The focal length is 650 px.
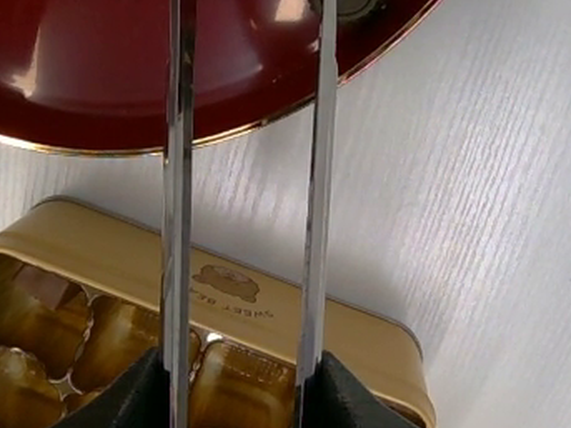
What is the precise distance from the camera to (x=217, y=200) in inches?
10.36

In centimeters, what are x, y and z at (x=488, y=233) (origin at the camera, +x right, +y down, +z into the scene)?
(7.9, 0.8, 25.9)

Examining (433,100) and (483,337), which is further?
(483,337)

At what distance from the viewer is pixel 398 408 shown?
22.1 centimetres

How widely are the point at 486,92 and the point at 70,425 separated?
0.647 feet

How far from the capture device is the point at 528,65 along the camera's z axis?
0.784ft

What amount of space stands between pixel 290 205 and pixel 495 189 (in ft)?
0.256

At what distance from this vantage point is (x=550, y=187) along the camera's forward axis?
251 millimetres

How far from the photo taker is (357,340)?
24.8 centimetres

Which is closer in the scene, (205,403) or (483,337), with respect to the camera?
(205,403)

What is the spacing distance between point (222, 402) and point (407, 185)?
0.360 ft

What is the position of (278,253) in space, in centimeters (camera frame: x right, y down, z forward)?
(-0.3, 1.7, 26.8)

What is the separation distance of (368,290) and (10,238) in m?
0.140

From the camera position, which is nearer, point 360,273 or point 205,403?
point 205,403

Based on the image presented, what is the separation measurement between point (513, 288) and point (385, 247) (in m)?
0.054

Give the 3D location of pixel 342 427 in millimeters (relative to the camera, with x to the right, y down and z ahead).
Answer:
(9, 33, 97)

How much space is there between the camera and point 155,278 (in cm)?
23.3

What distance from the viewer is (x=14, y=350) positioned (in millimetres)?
241

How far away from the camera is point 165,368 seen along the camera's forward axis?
126 mm

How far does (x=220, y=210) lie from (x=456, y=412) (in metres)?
0.137

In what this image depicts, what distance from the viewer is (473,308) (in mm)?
269
